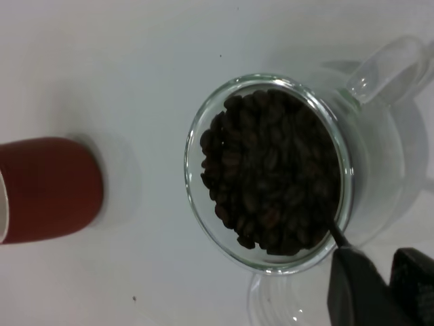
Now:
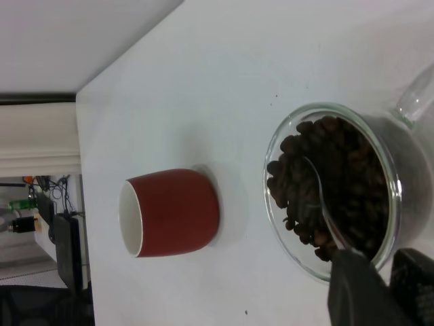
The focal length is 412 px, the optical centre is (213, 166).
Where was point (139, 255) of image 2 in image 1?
[4, 242]
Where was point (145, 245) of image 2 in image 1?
[11, 230]
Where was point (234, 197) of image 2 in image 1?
[124, 172]
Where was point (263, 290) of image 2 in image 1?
[156, 272]
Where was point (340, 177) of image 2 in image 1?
[279, 155]
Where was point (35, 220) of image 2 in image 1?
out of view
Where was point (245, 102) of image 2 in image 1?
[139, 63]
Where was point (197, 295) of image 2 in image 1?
[72, 281]
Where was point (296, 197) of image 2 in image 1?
[224, 177]
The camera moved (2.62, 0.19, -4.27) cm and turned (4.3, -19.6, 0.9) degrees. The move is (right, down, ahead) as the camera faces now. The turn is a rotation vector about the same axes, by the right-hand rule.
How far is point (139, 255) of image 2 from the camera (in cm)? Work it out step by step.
Same point in image 1: (4, 242)
Lens distortion: small
Without the rotation = (4, 242) rotated by (-4.3, 19.6, -0.9) degrees = (160, 267)
Disparity in x = 160 − 139 = 21 px
Pixels from centre = 160 − 213 = -53 px
Depth = (focal length × move right − pixels from centre × move ahead) / disparity = (412 × 2.62 − (-53) × (-4.27)) / 21 = (1079.44 − 226.31) / 21 = 853.13 / 21 = 40.6 cm
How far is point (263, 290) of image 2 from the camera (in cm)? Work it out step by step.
Same point in image 1: (156, 272)
Lens distortion: small
Without the rotation = (156, 272) rotated by (-4.3, 19.6, -0.9) degrees = (301, 307)
Disparity in x = 301 − 263 = 38 px
Pixels from centre = 301 − 213 = 88 px
Depth = (focal length × move right − pixels from centre × move ahead) / disparity = (412 × 2.62 − 88 × (-4.27)) / 38 = (1079.44 − (-375.76)) / 38 = 1455.2 / 38 = 38.3 cm
